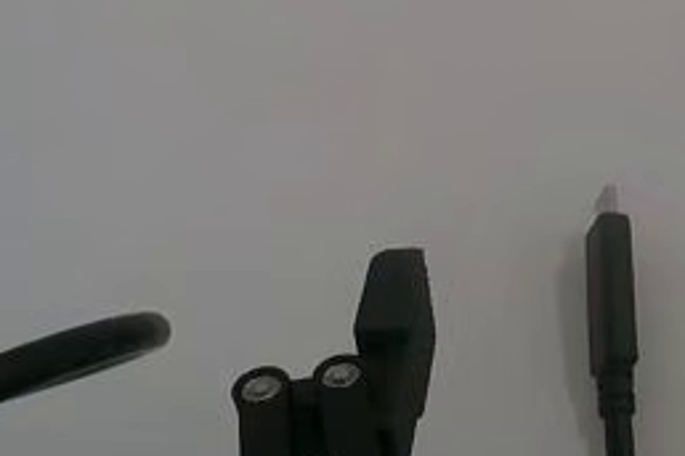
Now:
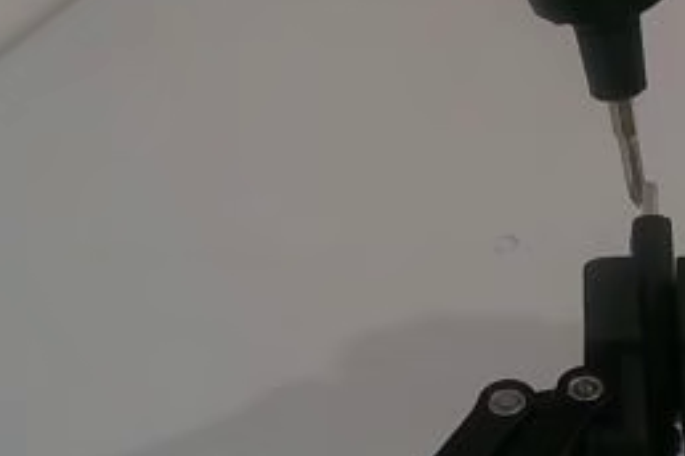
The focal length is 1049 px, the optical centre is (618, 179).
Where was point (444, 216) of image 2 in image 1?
out of view
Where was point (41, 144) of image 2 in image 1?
out of view
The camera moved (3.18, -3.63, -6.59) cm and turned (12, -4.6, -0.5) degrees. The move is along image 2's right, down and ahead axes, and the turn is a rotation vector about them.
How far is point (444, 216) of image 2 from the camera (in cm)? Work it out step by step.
Match in image 1: out of view, so can't triangulate
Depth ≈ 35.6 cm
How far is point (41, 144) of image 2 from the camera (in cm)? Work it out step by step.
Match in image 1: out of view, so can't triangulate
Depth ≈ 40.1 cm
